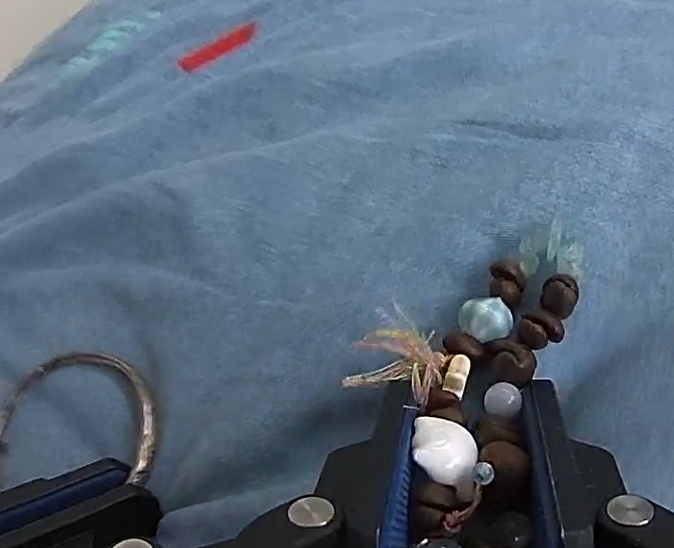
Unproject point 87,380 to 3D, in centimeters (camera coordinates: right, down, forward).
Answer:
(-7.9, 3.3, 17.2)

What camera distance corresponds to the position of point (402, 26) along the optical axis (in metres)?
0.239

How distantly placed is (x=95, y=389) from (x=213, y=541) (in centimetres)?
7.3

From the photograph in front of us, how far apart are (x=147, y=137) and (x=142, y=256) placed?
0.239 feet

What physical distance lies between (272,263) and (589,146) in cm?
9.4

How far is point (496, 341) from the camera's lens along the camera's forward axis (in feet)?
0.382

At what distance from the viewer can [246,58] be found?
0.268 m

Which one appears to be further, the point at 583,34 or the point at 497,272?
the point at 583,34

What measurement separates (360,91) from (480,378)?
0.130 m

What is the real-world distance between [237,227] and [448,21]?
0.127m

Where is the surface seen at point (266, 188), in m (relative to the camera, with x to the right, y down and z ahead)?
(-0.023, -0.027, 0.190)

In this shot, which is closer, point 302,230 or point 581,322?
point 581,322

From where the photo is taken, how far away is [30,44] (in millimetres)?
946

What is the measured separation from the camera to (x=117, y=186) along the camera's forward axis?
0.733 ft

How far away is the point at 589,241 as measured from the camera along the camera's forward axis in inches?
5.12

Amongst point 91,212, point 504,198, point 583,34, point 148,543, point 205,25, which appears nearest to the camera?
point 148,543

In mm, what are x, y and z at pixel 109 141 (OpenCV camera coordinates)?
(-108, -59, 256)

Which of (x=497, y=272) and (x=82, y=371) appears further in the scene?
(x=82, y=371)

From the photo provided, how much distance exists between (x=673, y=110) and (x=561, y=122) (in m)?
0.035

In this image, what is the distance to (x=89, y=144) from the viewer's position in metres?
0.260

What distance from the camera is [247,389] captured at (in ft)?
0.462

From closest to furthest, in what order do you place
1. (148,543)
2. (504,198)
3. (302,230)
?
(148,543) → (504,198) → (302,230)

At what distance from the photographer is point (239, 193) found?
0.635ft
